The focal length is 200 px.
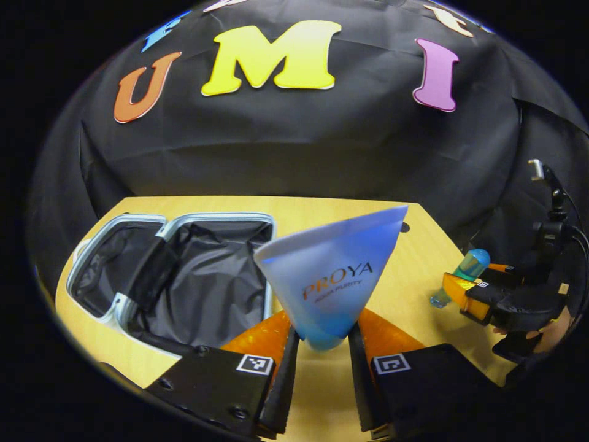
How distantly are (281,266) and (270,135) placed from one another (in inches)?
17.72

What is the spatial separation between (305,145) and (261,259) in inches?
17.47

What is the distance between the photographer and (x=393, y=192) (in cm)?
51.4

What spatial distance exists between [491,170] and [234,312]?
2.783 feet

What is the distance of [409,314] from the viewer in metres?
0.235

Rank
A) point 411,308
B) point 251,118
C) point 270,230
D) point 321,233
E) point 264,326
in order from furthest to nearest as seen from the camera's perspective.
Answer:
point 251,118 > point 270,230 > point 411,308 > point 264,326 > point 321,233

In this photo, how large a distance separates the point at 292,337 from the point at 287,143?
456 millimetres

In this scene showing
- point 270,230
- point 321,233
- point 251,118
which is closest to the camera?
point 321,233

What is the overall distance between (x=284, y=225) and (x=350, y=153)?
262mm

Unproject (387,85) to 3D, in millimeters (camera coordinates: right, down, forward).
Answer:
(205, -384, 323)

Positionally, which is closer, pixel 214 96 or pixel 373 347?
pixel 373 347

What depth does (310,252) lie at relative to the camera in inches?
2.48

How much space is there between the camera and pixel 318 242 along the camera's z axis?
6.2cm

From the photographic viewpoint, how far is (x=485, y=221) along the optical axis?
48.6 cm

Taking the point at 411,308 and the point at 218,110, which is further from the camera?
the point at 218,110

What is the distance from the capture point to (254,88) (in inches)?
14.04

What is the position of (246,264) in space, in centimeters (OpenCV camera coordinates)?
(-8.3, 8.3, 31.6)

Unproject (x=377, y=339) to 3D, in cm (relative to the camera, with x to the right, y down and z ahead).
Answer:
(4.1, 7.4, 8.0)

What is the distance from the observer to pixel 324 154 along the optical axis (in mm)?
457

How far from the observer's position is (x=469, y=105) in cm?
29.1

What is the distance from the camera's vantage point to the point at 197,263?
0.315 metres

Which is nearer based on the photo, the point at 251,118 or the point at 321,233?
the point at 321,233

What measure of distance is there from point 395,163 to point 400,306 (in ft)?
1.343
